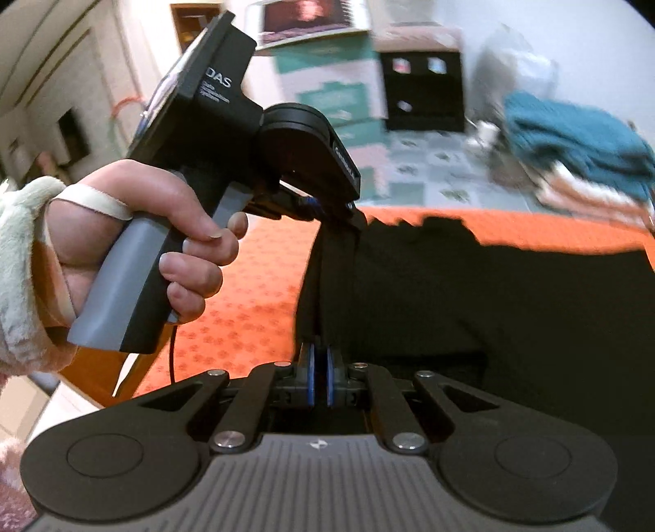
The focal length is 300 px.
Q1. What's the camera's distance to the point at 84,259? Answer in a sentence.
A1. In camera coordinates, the point at 84,259 has a depth of 0.117 m.

Q2. What's the z-distance of the point at 455,395 from the camera? Answer in a sentence.
A2. The distance between the lens and the point at 455,395 is 0.079 m.

Q3. Guess how far the point at 576,369 is from the lens. Answer in a sentence.
A3. The point at 576,369 appears at a camera distance of 0.222 m.

Q4. What distance is there between the point at 84,259 and the point at 455,395? Answer in a sentence.
A4. Going straight from the point at 84,259 to the point at 455,395 covers 0.167 m.

Q5. What is the direct line distance between the point at 285,100 and the point at 195,387? Answer in a sentence.
A5. The estimated distance from the point at 195,387 to the point at 285,100 is 0.469 m.

Q6. Need depth of the point at 195,387 from the camera. Answer in a sentence.
A6. The camera sees the point at 195,387 at a depth of 0.080 m.

Q7. Estimate the real-world distance between the point at 162,43 and the point at 236,33. Answer in a sentence.
A7. Taking depth into account, the point at 162,43 and the point at 236,33 are 2.973 m apart.

Q8. The point at 285,100 is it farther from camera than the point at 236,33? Write 1 for yes and 0 for no.
A8. 1

